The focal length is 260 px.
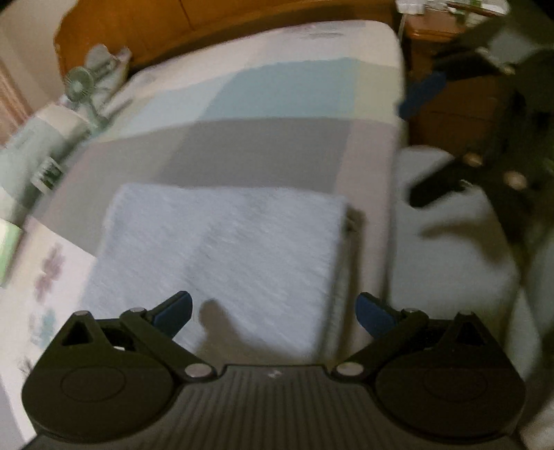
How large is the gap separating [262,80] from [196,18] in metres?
0.566

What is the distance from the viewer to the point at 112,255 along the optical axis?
0.742 ft

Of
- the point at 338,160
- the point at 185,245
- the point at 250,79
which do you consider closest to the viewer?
the point at 185,245

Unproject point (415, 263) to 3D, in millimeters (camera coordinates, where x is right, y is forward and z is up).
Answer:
(107, 173, -22)

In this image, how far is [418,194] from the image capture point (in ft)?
0.410

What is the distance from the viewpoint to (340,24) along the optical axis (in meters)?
0.477

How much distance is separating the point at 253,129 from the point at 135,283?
0.223m

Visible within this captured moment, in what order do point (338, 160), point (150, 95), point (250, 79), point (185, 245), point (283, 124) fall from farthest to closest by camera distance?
point (150, 95) → point (250, 79) → point (283, 124) → point (338, 160) → point (185, 245)

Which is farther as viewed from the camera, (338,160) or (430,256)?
(338,160)

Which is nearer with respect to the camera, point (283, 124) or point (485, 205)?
point (485, 205)

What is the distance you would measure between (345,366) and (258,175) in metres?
0.221

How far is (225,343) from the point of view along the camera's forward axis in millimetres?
153

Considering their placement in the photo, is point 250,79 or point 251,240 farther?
point 250,79

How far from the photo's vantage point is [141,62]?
0.793 metres

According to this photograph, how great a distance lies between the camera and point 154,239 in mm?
225

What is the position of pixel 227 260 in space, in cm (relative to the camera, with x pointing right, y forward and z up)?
(-3.4, 18.8, -1.9)

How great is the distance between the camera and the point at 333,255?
6.39 inches

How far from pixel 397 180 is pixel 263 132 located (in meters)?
0.167

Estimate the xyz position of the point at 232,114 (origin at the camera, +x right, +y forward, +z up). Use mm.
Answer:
(-60, 344, 174)

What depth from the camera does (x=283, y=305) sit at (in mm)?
156

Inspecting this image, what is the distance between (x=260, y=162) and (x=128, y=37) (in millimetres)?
1041

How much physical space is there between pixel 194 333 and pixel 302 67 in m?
0.421

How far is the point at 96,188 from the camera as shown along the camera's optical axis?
1.227ft
